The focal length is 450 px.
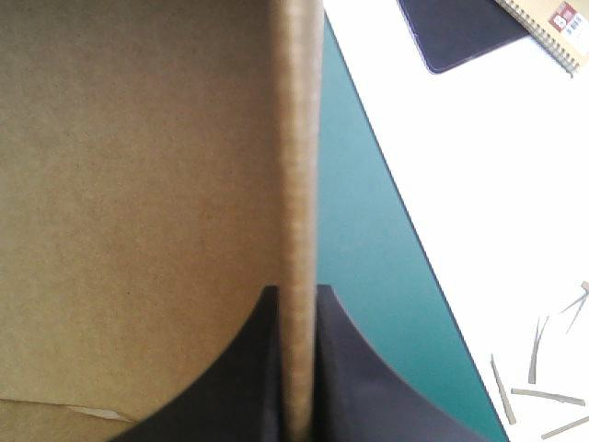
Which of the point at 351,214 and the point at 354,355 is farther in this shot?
the point at 351,214

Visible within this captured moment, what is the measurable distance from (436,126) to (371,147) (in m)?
0.068

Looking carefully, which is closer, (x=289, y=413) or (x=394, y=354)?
(x=289, y=413)

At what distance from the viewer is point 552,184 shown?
0.345 m

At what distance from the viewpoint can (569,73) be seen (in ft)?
1.148

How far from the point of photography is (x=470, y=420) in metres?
0.301

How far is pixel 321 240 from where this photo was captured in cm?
29.7

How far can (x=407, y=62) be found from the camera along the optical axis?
340mm

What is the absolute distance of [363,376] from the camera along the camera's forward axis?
0.257 ft

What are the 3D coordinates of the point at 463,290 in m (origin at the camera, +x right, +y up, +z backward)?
(0.124, -0.066, -0.333)

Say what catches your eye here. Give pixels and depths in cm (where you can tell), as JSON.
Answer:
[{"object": "tray wall", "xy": [299, 166]}, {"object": "spiral notebook", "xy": [552, 22], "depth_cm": 34.7}]

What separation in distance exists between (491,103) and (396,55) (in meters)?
0.081

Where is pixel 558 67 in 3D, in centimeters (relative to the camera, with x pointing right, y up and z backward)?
(20.2, 10.0, -35.0)

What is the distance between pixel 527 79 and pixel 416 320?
0.664 ft

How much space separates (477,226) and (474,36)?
14.3cm

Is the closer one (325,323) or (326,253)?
(325,323)

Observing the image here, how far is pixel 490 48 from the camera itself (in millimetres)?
347

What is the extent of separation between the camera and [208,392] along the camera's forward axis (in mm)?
72
